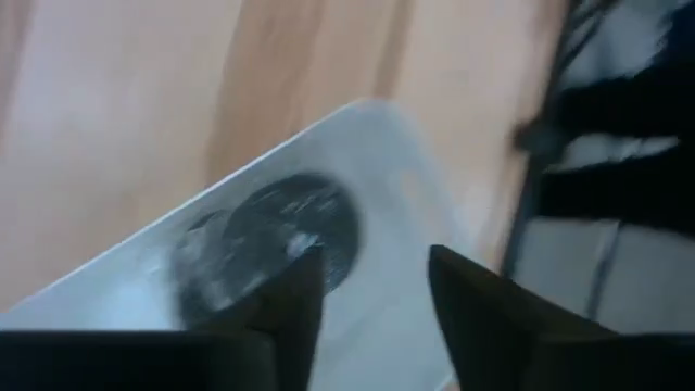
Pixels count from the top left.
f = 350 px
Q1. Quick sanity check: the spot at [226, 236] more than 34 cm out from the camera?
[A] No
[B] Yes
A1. [A]

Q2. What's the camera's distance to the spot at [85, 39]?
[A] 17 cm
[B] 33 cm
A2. [A]

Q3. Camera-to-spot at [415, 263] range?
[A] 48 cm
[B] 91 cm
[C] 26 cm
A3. [C]

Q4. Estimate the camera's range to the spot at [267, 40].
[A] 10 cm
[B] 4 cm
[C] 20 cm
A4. [C]

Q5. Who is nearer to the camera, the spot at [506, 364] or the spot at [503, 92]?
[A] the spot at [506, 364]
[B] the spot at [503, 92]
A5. [A]

